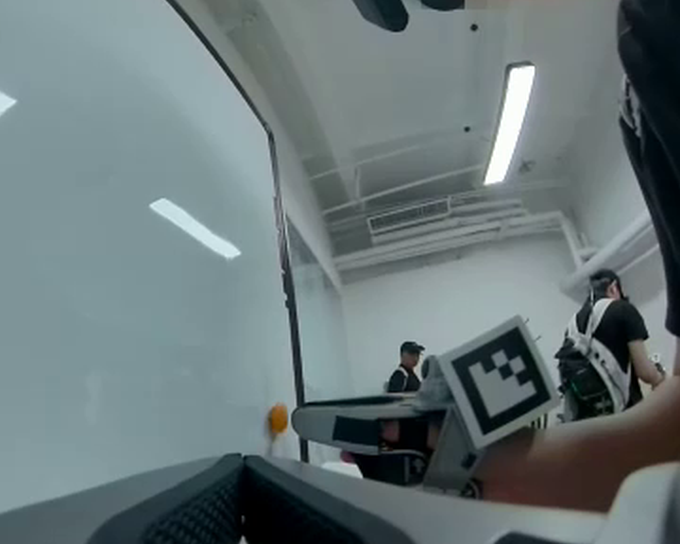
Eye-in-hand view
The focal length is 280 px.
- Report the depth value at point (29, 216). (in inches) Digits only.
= 3.0
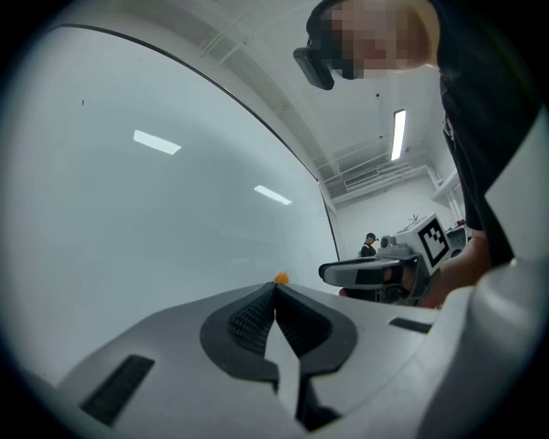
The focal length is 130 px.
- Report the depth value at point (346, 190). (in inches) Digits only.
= 143.8
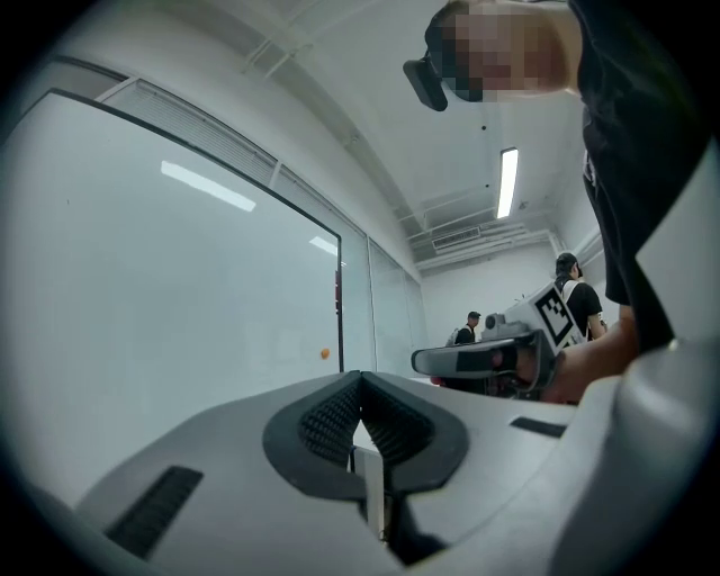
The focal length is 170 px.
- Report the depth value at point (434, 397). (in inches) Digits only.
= 2.7
